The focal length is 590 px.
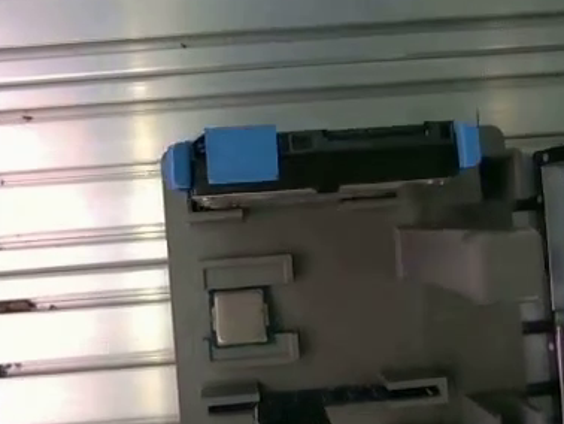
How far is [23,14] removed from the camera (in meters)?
0.366

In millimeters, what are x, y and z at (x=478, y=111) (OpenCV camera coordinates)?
(126, -65, 388)

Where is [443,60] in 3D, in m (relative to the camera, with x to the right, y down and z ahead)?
(0.104, -0.098, 0.386)

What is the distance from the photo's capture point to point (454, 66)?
15.23 inches

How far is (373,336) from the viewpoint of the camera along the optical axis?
372 millimetres

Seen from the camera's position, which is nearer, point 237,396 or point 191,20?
point 237,396

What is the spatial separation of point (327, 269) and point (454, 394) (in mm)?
112

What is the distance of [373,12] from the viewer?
1.257 ft

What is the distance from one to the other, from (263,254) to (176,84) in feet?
0.398

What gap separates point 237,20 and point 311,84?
63mm

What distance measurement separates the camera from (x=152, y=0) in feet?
1.224

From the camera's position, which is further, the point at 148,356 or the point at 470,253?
the point at 148,356

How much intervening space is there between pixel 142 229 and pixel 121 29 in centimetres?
12.9

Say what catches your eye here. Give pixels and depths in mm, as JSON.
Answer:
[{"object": "holder", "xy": [370, 326], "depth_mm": 372}, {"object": "small square chip", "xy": [239, 314], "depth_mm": 356}, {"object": "disk", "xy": [318, 156], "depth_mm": 222}]

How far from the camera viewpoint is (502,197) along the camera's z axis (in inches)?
13.99

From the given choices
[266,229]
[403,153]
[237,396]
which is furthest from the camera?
[266,229]

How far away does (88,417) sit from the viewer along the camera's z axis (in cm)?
36.5

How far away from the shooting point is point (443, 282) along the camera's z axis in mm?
291
